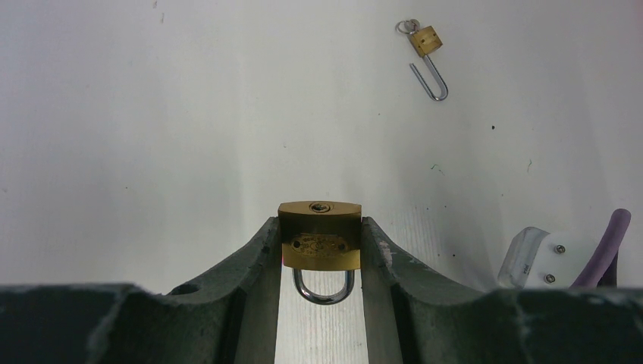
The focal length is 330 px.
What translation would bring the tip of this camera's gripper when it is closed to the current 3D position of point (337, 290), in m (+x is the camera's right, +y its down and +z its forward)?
(0.012, 0.078, 0.146)

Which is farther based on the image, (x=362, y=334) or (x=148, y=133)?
(x=362, y=334)

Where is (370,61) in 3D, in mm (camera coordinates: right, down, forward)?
(47, -130, 349)

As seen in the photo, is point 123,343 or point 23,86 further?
point 23,86

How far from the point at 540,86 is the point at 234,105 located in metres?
0.387

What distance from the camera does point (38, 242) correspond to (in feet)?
0.773

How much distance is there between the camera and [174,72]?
0.285 metres

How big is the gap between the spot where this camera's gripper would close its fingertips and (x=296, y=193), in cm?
15.3

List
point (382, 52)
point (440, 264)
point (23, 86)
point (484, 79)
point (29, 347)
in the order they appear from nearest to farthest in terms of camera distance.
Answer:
point (29, 347)
point (23, 86)
point (440, 264)
point (382, 52)
point (484, 79)

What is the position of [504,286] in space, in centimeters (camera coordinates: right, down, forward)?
(11.1, 6.4, 20.3)

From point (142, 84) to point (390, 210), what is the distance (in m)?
0.251

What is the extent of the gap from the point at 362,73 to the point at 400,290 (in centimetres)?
30.5

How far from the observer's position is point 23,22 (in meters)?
0.257

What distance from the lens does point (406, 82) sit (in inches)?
14.13

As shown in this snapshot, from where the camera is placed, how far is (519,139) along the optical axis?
39.5cm

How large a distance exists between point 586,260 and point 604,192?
32.1cm

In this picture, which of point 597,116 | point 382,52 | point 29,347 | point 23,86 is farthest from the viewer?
point 597,116

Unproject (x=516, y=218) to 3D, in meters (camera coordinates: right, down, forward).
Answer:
(0.217, 0.040, 0.372)

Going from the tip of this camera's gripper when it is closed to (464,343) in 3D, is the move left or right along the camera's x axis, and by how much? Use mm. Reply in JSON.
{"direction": "right", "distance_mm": 21}

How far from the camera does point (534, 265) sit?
194 mm

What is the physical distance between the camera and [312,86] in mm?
324

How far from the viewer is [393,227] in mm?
323

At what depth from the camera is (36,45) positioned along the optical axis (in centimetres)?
25.7

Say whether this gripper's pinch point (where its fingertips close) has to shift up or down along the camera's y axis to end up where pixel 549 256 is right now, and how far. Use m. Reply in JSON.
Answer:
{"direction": "down", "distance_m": 0.025}

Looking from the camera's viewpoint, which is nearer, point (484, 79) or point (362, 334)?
point (362, 334)

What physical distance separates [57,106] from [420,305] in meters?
0.312

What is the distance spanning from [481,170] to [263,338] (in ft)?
1.121
